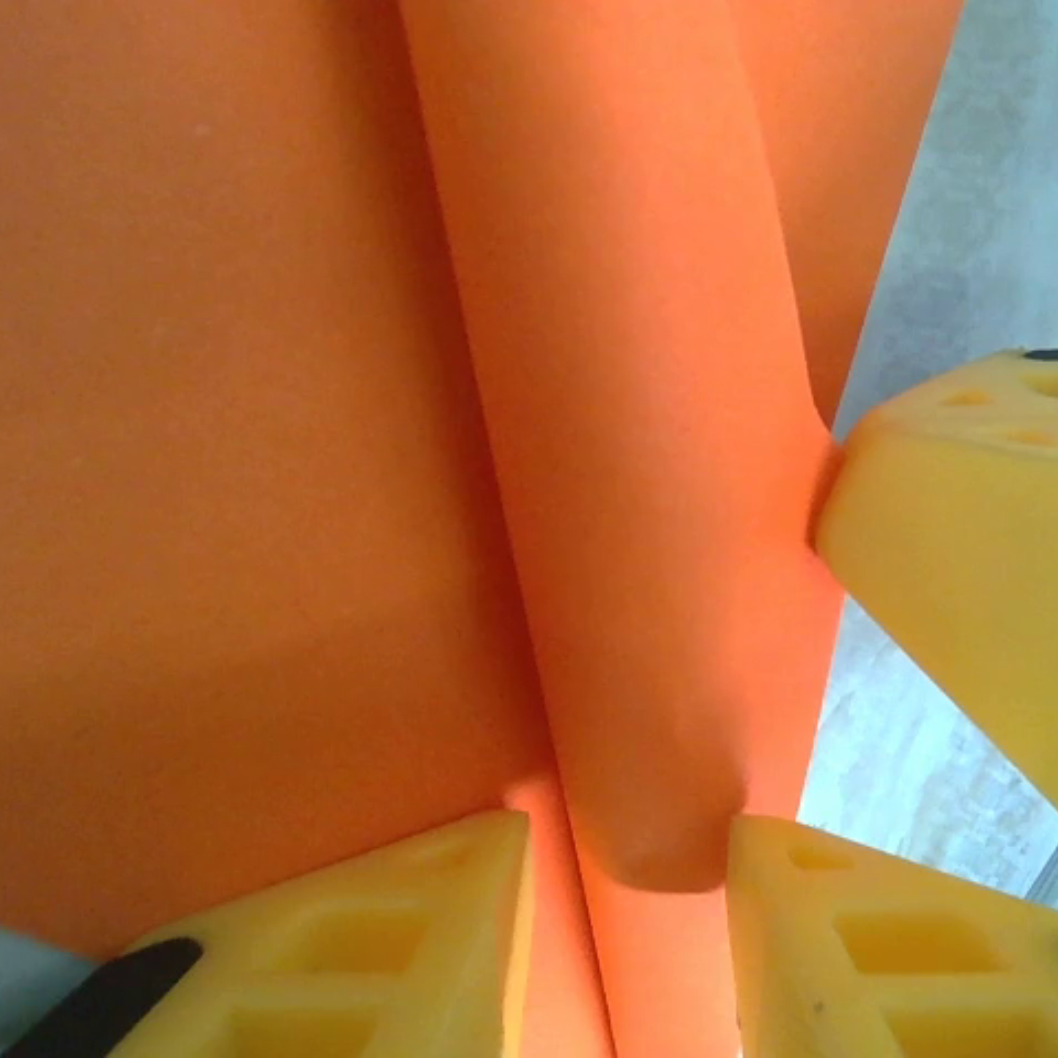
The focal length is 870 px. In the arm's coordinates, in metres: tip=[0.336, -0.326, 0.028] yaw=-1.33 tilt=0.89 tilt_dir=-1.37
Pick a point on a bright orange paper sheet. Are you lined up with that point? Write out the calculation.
Bright orange paper sheet: pixel (252, 651)
Where the gripper would land if lowered vertically: (630, 853)
Gap right in the image ≈ -0.029 m
Gap up in the image ≈ 0.036 m
Image right, in the arm's axes = (cos(yaw), sin(yaw)) = (cos(-1.33), sin(-1.33)) = (0.238, -0.971)
Image up, in the arm's axes = (-sin(yaw), cos(yaw)) = (0.971, 0.238)
Move = gap right × image right + gap up × image up = -0.029 × (0.238, -0.971) + 0.036 × (0.971, 0.238) = (0.028, 0.037) m
Target = tip + move = (0.336, -0.326) + (0.028, 0.037) = (0.364, -0.289) m
Length of the move = √(0.028² + 0.037²) = 0.046 m
Lined up (within 0.02 m)? 0.046 ≥ 0.02, so no
